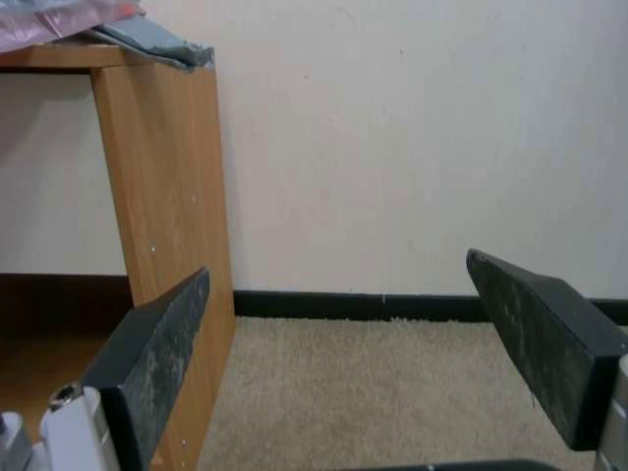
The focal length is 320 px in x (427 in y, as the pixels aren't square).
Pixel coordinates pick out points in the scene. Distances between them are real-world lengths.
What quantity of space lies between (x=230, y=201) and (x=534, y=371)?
2.127 feet

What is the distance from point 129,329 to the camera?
0.284 feet

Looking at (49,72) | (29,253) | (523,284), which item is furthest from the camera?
(29,253)

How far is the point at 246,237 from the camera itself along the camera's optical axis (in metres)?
0.714

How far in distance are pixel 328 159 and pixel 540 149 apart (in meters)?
0.446

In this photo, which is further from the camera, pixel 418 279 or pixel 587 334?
pixel 418 279

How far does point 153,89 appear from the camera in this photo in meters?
0.350

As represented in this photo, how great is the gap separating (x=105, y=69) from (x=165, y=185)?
0.127 m

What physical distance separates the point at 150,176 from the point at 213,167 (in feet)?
0.735

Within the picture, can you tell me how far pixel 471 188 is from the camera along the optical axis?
69.3 centimetres

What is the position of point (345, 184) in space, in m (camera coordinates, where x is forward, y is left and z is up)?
(0.684, -0.062, 0.083)

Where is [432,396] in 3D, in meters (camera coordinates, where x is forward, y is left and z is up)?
(0.629, -0.229, -0.237)

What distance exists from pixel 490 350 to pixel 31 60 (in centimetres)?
83.9

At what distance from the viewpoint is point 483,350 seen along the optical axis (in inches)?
28.59

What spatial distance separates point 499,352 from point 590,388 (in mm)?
753

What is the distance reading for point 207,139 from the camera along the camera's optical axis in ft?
1.737

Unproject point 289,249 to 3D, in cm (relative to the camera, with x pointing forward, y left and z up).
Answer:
(72.8, 6.2, -2.2)

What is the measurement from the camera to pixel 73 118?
27.9 centimetres

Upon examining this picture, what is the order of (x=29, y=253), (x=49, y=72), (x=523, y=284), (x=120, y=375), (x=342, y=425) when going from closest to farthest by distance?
1. (x=120, y=375)
2. (x=523, y=284)
3. (x=49, y=72)
4. (x=29, y=253)
5. (x=342, y=425)

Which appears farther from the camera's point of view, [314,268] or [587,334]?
[314,268]

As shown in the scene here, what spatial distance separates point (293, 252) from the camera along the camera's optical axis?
731mm

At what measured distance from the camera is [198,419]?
19.77 inches

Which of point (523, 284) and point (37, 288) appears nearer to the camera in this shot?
point (523, 284)
